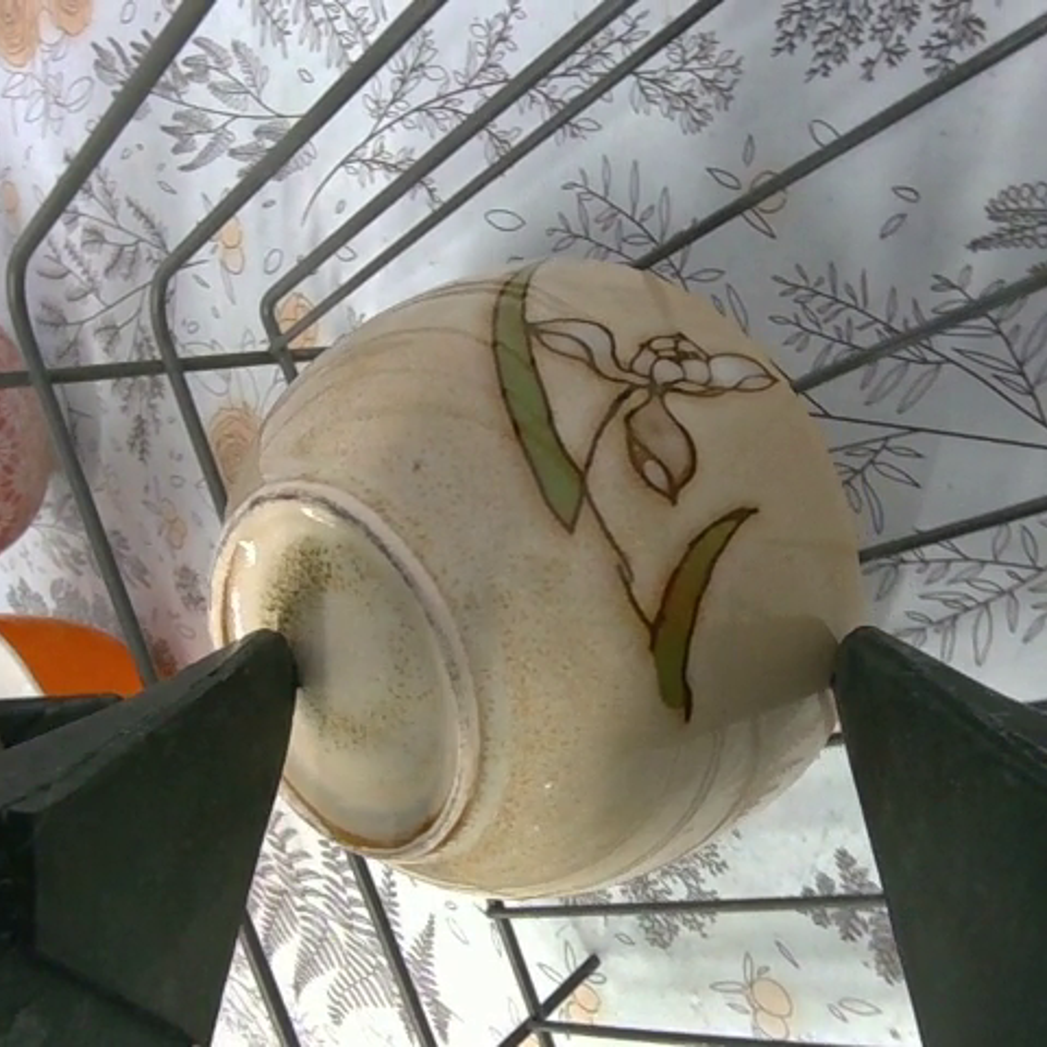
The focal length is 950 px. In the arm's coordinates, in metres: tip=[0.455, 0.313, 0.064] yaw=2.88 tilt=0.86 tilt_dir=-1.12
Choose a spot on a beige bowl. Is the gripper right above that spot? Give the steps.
Beige bowl: at (539, 544)
Where the gripper would land: (566, 650)
Offset right in the image: about 0.012 m, ignoring height (the point only appears left of the landing spot because of the viewpoint)
Offset up in the image: about 0.025 m
Image right, in the arm's axes = (cos(yaw), sin(yaw)) = (cos(2.88), sin(2.88)) = (-0.966, 0.259)
Image up, in the arm's axes = (-sin(yaw), cos(yaw)) = (-0.259, -0.966)
Move = offset right * image right + offset up * image up = 0.012 * (-0.966, 0.259) + 0.025 * (-0.259, -0.966) = (-0.018, -0.021) m
Target = tip + move = (0.455, 0.313) + (-0.018, -0.021) = (0.437, 0.292) m
Distance to move = sqrt((-0.018)^2 + (-0.021)^2) = 0.028 m
Lined up (within 0.02 m)? 0.028 >= 0.02, so no
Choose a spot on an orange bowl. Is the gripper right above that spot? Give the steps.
Orange bowl: at (40, 655)
Where the gripper would land: (566, 650)
Offset right in the image: about -0.228 m
Offset up in the image: about -0.062 m
Image right, in the arm's axes = (cos(yaw), sin(yaw)) = (cos(2.88), sin(2.88)) = (-0.966, 0.259)
Image up, in the arm's axes = (-sin(yaw), cos(yaw)) = (-0.259, -0.966)
Move = offset right * image right + offset up * image up = -0.228 * (-0.966, 0.259) + (-0.062) * (-0.259, -0.966) = (0.236, 0.001) m
Target = tip + move = (0.455, 0.313) + (0.236, 0.001) = (0.691, 0.314) m
Distance to move = sqrt(0.236^2 + 0.001^2) = 0.236 m
Lined up (within 0.02 m)? 0.236 >= 0.02, so no
